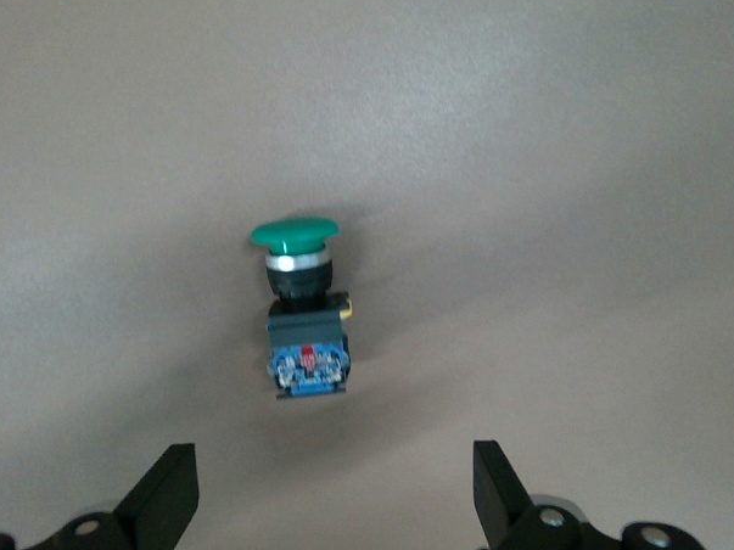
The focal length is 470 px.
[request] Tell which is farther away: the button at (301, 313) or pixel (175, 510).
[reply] the button at (301, 313)
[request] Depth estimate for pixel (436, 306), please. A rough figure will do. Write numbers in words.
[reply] twenty-three centimetres
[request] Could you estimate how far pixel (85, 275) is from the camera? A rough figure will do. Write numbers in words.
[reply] twenty-two centimetres
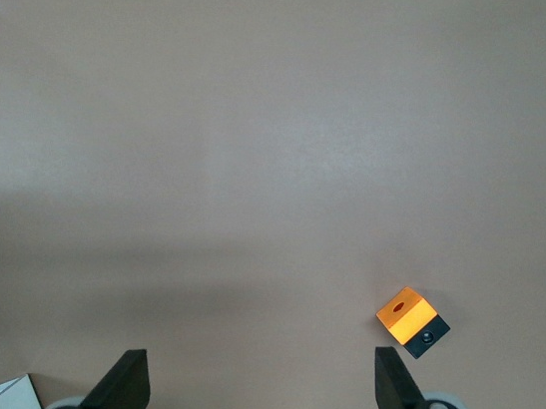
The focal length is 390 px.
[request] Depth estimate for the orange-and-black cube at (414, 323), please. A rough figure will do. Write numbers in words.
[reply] fifty-six centimetres
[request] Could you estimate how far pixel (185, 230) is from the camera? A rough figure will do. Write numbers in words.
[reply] sixty-three centimetres
